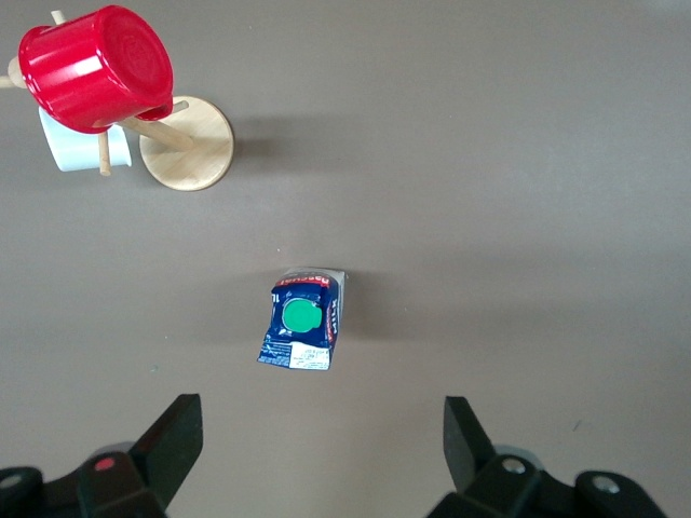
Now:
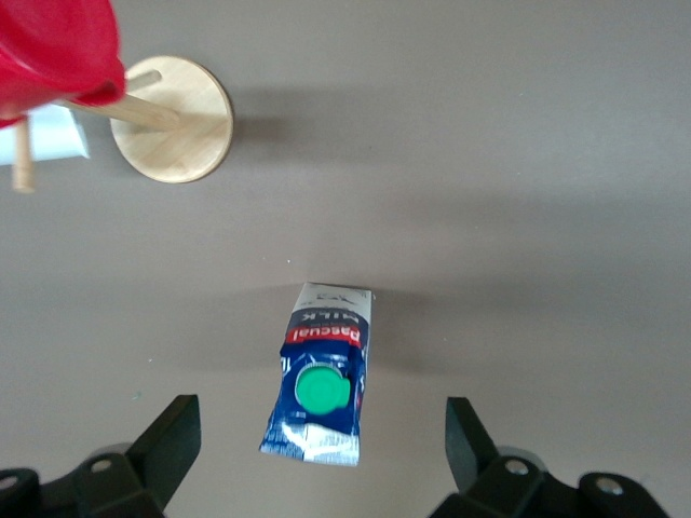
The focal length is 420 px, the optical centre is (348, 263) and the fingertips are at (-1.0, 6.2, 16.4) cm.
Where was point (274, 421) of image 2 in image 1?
[268, 338]
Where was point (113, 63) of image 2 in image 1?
[170, 92]
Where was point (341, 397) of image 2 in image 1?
[315, 320]
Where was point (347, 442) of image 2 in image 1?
[320, 354]
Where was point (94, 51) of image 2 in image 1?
[160, 82]
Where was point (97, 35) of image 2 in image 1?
[162, 75]
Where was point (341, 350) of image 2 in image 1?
[315, 290]
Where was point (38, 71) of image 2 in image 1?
[134, 93]
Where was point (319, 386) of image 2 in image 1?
[299, 312]
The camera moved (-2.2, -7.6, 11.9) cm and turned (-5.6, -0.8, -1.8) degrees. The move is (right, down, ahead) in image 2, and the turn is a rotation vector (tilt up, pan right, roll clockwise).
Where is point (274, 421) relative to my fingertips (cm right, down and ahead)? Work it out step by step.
In image 1: (268, 338)
Lens distortion: small
Without the rotation = (268, 338) rotated by (5.6, 0.8, 1.8) degrees = (273, 294)
Shift in y = 294 - 421 = -127 px
Pixels from centre = 294 - 263 = 31 px
Depth = (focal length × move down - pixels from centre × move ahead) / shift = (420 × (-7.6) - 31 × 11.9) / (-127) = (-3192 - 368.9) / (-127) = -3560.9 / (-127) = 28.0 cm
Right of the camera = (x - centre x) × depth / focal length = (274 - 348) × 28.0 / 420 = -4.9 cm
Down from the camera = (y - centre y) × depth / focal length = (421 - 263) × 28.0 / 420 = 10.5 cm
Offset = (right, down, depth) - fingertips = (-4.9, 10.5, 28.0) - (-1.0, 6.2, 16.4) = (-3.9, 4.3, 11.6) cm
Between the fingers? no
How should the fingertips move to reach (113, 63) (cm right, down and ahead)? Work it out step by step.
In image 1: (170, 92)
Lens distortion: small
Without the rotation = (170, 92) rotated by (5.6, 0.8, 1.8) degrees = (175, 37)
Shift in x = 175 - 113 = 62 px
Pixels from centre = 175 - 348 = -173 px
Depth = (focal length × move right - pixels from centre × move ahead) / shift = (420 × (-2.2) - (-173) × 11.9) / 62 = (-924 - (-2058.7)) / 62 = 1134.7 / 62 = 18.3 cm
Right of the camera ≈ -10.3 cm
Down from the camera ≈ -8.9 cm
Offset = (right, down, depth) - fingertips = (-10.3, -8.9, 18.3) - (-1.0, 6.2, 16.4) = (-9.3, -15.1, 1.9) cm
Between the fingers? no
